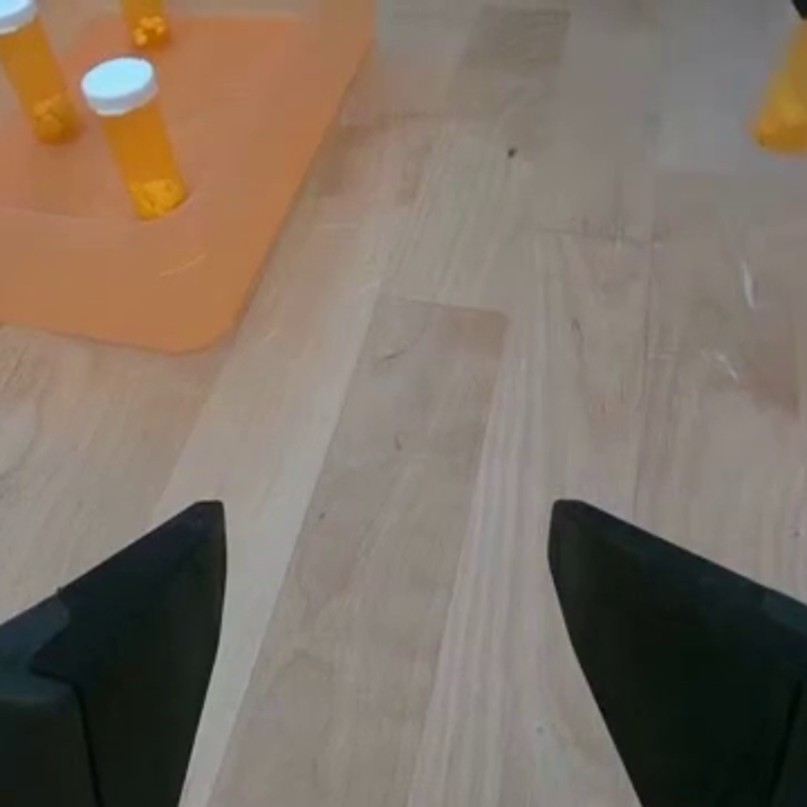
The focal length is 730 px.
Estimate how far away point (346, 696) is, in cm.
18.9
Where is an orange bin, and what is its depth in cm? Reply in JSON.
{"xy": [34, 254], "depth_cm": 22.8}
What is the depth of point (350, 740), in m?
0.182
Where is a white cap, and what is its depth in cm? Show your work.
Position in the image: (119, 81)
Opposite edges: (87, 101), (153, 68)
Span in the image = sqrt((153 - 87)**2 + (101 - 68)**2) = 74 px
True span ~ 2.7 cm
Distance from the camera = focal length * true span / span in the image = 730 * 2.7 / 74 = 26.6 cm
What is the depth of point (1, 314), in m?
0.275
